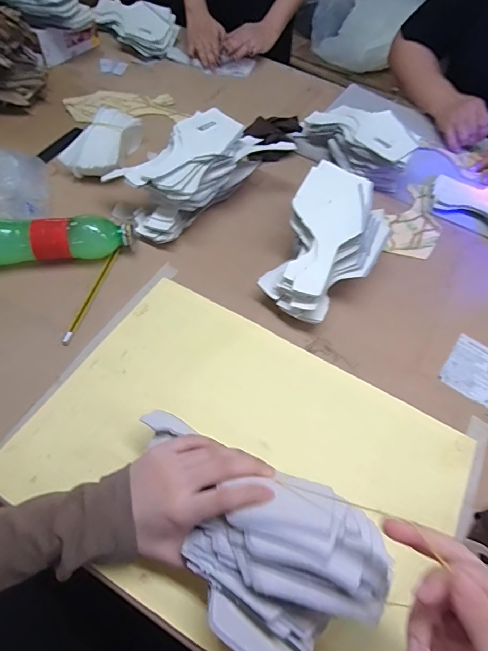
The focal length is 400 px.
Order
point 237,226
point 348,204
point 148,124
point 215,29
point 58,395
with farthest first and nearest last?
point 215,29 → point 148,124 → point 237,226 → point 348,204 → point 58,395

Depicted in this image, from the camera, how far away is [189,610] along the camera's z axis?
358 millimetres

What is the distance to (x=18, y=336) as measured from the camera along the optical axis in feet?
1.553

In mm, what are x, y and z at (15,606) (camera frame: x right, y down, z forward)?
(-294, 360, 506)

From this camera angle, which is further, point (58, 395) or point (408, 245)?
point (408, 245)

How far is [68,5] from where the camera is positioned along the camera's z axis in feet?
2.427

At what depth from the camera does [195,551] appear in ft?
1.075

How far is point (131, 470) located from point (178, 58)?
87.4 centimetres

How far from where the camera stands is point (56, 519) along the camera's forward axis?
1.066 ft

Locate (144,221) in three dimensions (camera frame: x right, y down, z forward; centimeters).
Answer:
(-14.5, -15.2, 57.9)

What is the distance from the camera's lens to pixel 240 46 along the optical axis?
82.2cm

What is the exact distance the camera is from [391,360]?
20.05 inches

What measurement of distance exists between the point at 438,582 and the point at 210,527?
17.5 cm

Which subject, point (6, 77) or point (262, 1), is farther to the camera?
point (262, 1)

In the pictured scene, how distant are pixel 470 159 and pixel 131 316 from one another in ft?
2.269

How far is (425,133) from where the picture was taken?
30.85 inches

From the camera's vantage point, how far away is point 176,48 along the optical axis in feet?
2.861

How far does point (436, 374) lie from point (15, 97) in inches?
31.38

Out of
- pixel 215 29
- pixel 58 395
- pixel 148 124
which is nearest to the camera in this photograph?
pixel 58 395

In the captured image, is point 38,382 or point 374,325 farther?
point 374,325

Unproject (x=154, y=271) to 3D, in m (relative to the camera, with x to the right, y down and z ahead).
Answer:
(-0.125, -0.077, 0.557)

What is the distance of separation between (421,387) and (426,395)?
10 millimetres

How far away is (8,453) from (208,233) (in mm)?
381
